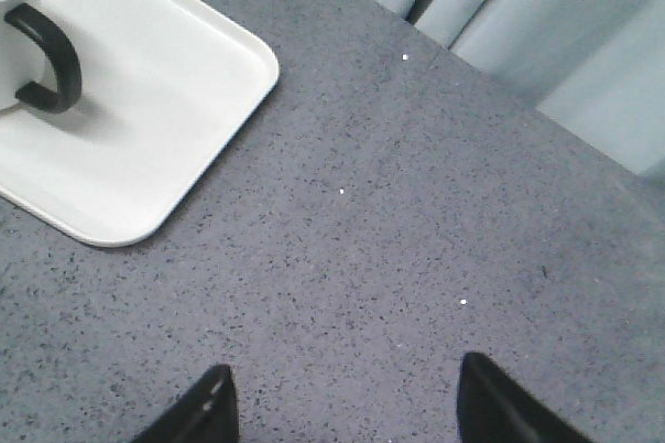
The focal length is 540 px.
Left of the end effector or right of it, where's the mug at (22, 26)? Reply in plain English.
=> Pretty sure it's left.
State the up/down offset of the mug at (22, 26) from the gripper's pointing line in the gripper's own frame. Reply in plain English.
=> Jog 3.2 inches up.
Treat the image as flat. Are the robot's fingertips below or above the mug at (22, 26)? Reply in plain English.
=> The robot's fingertips appear below the mug at (22, 26) in the image.
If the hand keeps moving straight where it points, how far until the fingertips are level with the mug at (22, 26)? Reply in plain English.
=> Looks like 8.3 inches.
